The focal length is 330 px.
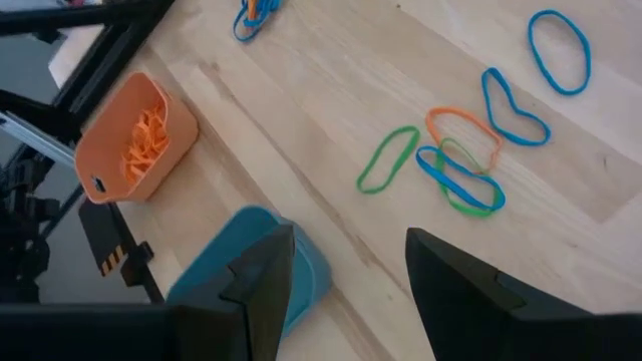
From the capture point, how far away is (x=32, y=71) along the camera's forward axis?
215.7 centimetres

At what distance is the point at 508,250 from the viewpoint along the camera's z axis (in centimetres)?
25.2

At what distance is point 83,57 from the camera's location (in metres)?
0.506

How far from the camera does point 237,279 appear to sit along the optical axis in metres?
0.067

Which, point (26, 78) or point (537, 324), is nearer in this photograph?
point (537, 324)

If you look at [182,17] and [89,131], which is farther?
[182,17]

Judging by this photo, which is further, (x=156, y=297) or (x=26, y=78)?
(x=26, y=78)

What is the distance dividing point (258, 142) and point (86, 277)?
190.5 cm

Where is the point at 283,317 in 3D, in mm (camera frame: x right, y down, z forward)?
(-10, 37, 89)

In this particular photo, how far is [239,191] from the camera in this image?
370 mm

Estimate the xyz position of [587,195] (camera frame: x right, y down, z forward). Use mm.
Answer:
(196, 9, 237)

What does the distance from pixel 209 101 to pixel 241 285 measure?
0.391 metres

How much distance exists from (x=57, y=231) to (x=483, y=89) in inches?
95.25

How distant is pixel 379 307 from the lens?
28.5cm

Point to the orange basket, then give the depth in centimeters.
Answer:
(135, 145), 42.6 centimeters

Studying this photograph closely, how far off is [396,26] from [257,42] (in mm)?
171

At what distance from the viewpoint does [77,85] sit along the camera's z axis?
50.5 cm

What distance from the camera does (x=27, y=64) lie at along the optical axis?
2194 millimetres

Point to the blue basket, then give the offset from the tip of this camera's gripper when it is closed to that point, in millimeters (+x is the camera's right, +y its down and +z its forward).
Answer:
(236, 237), offset (-92, 34, 202)
